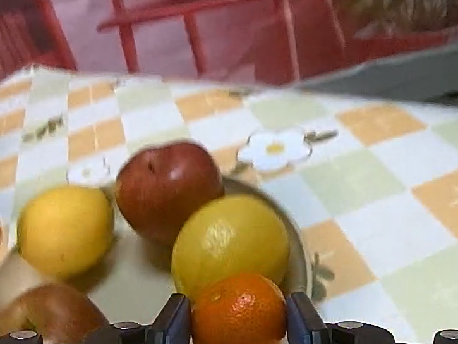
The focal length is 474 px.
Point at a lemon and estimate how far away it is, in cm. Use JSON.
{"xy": [229, 248], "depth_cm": 21.0}
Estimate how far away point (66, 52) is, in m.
0.81
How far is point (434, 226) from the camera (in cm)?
26.1
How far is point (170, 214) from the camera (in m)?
0.25
